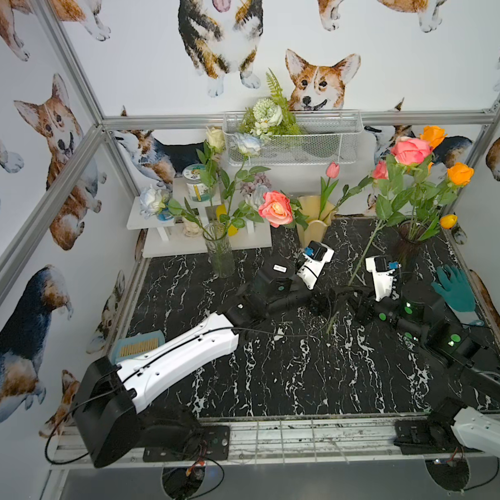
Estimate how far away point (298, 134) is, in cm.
85.6
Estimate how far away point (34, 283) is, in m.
0.68
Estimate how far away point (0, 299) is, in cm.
56.3
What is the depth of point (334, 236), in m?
1.20
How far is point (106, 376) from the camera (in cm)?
42.3
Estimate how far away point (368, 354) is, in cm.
89.4
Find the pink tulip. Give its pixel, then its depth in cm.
(332, 170), 90.5 cm
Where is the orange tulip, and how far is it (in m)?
(447, 222), 0.807 m
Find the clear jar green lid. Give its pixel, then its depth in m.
(196, 189), 0.934 m
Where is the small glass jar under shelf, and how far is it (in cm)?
(189, 229), 118.0 cm
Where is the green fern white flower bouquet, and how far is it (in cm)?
(271, 116), 78.9 cm
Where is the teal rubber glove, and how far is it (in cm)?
(454, 283), 103.1 cm
